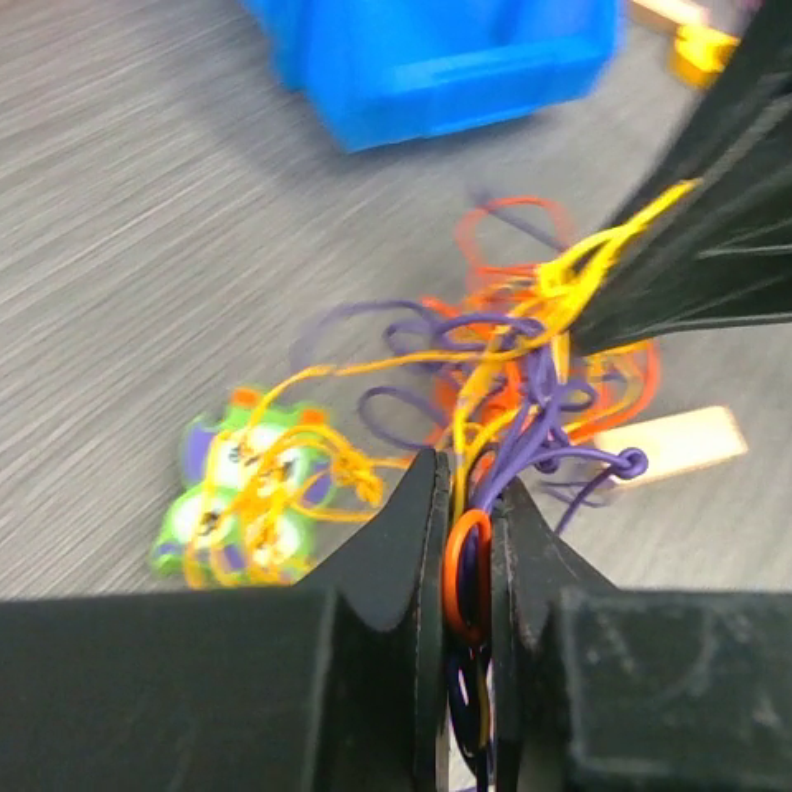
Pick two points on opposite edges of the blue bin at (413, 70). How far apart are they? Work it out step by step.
Real span ≈ 16.2 cm
Edge pixels: (278, 75), (598, 75)
Apparent span = 598 − 278 = 320 px
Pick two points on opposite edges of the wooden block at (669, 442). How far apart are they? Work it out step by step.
Real span ≈ 2.6 cm
Edge pixels: (663, 417), (677, 473)
Apparent span = √((677 − 663)² + (473 − 417)²) = 58 px
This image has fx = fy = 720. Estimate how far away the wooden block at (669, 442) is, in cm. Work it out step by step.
Depth = focal length × real span ÷ apparent span = 720 × 2.6 ÷ 58 = 32.3 cm
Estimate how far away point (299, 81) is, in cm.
34.3
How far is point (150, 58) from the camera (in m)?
0.330
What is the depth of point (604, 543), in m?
0.301
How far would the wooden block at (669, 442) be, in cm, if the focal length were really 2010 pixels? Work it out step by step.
Depth = focal length × real span ÷ apparent span = 2010 × 2.6 ÷ 58 = 90.1 cm
